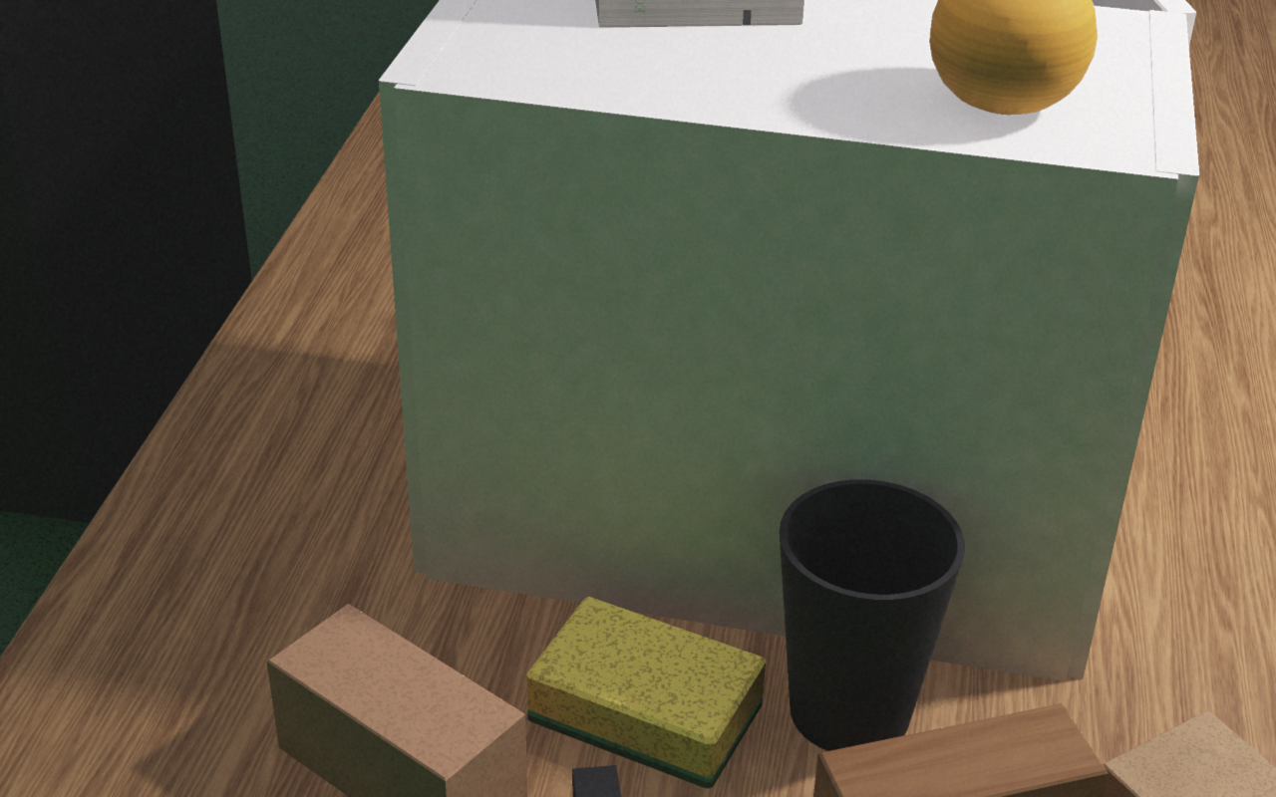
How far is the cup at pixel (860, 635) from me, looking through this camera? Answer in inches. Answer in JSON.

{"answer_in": 28.6}

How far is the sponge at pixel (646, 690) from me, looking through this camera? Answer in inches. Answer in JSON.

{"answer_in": 30.3}

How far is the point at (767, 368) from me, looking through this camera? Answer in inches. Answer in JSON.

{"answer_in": 29.7}

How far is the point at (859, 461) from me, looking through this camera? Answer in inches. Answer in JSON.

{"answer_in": 30.4}

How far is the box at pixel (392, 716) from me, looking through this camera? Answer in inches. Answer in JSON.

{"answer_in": 28.4}

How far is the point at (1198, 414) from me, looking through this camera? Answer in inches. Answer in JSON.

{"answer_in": 39.0}

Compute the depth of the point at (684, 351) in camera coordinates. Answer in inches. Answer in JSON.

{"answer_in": 29.9}

